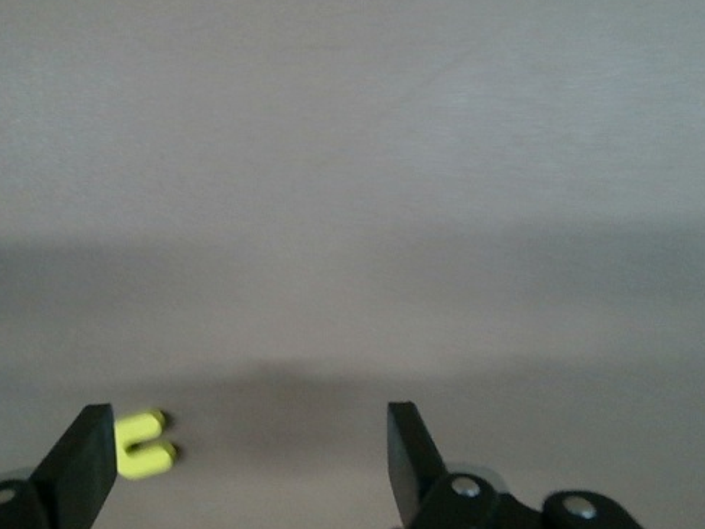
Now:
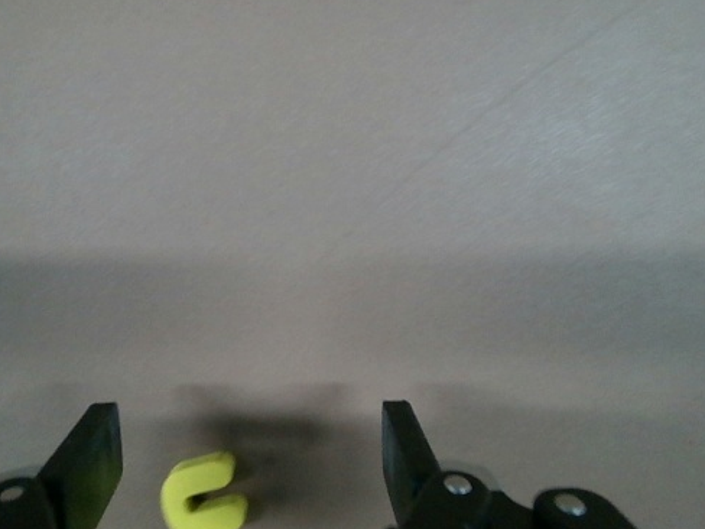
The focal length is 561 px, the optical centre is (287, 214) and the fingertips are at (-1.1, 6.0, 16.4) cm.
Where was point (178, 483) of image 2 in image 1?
[120, 435]
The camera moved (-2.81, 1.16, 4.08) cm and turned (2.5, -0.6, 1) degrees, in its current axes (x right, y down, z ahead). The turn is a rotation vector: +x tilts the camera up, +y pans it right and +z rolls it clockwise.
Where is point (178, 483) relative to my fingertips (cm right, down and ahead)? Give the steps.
Match in image 1: (120, 435)
Lens distortion: small
With the camera's turn undone = (120, 435) rotated by (-2.5, 0.6, -1) degrees = (127, 466)
Disparity in x = 127 - 178 = -51 px
Pixels from centre = 127 - 287 = -160 px
Depth = (focal length × move right - pixels from centre × move ahead) / disparity = (561 × (-2.81) - (-160) × 4.08) / (-51) = (-1576.41 - (-652.8)) / (-51) = -923.61 / (-51) = 18.1 cm
Right of the camera = (x - centre x) × depth / focal length = (178 - 287) × 18.1 / 561 = -3.5 cm
Down from the camera = (y - centre y) × depth / focal length = (483 - 214) × 18.1 / 561 = 8.7 cm
From the fingertips = (right, down, depth) - fingertips = (-3.5, 8.7, 18.1) - (-1.1, 6.0, 16.4) = (-2.4, 2.7, 1.7) cm
Between the fingers? no
